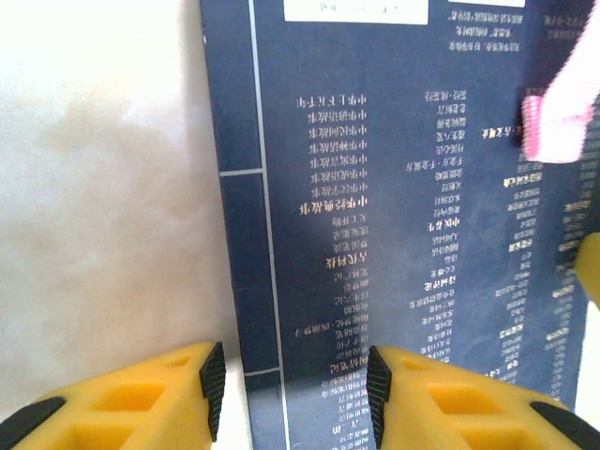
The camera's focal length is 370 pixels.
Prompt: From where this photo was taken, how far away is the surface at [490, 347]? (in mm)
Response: Its depth is about 116 millimeters.

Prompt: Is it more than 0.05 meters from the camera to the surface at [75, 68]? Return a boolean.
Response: true

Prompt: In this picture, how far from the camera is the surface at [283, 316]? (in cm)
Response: The depth is 9 centimeters.

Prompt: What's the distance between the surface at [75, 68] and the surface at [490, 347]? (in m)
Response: About 0.13 meters.

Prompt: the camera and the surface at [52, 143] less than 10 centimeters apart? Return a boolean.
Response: true

